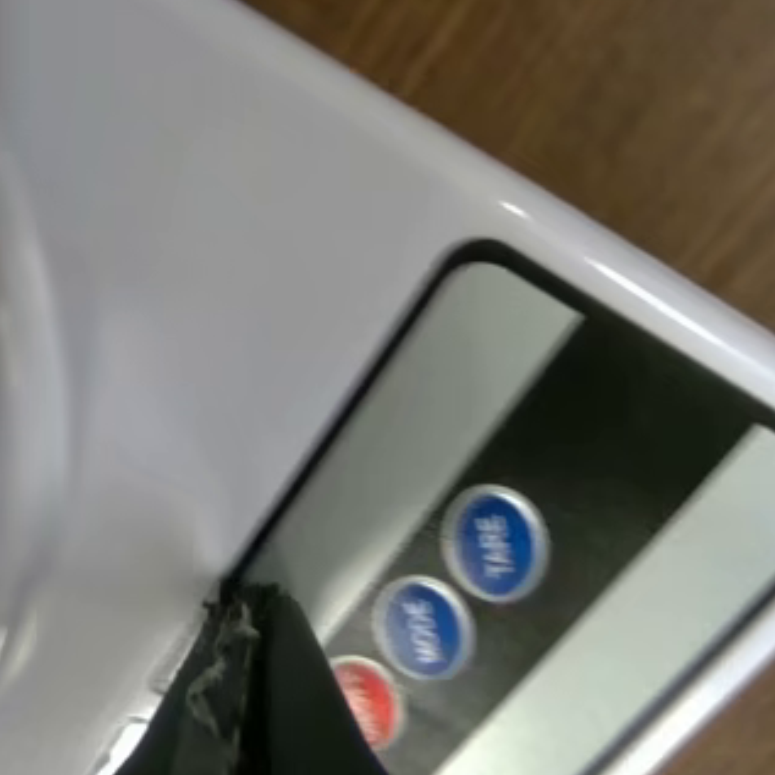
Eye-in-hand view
<question>To widen the gap between the red button located at [365, 683] and the blue button located at [492, 531] by moving only the red button located at [365, 683], should it be shoved left or right in the image?
Options: left | right</question>
<answer>left</answer>
<question>If your eyes travel down the frame, which of the blue button located at [492, 531] or the red button located at [365, 683] is the final one they meet?
Options: the blue button | the red button</question>
<answer>the red button</answer>
<question>After trading the spots of the blue button located at [492, 531] and the red button located at [365, 683], which way would the blue button located at [492, 531] have moved in the picture, right or left?
Options: left | right</question>
<answer>left</answer>
